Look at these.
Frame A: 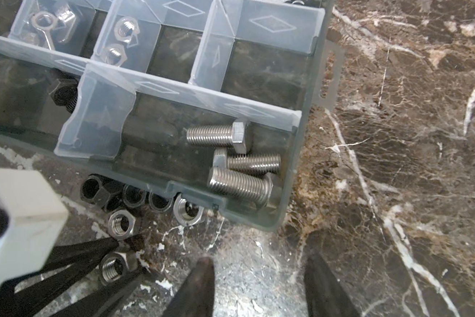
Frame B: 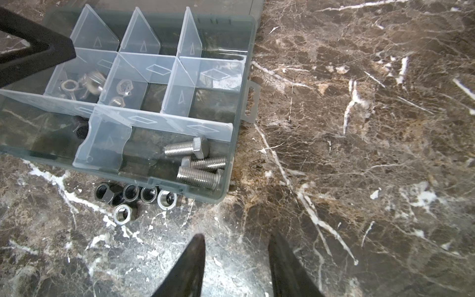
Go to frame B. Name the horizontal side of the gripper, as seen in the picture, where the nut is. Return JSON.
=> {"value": "left"}
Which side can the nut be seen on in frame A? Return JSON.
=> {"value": "left"}
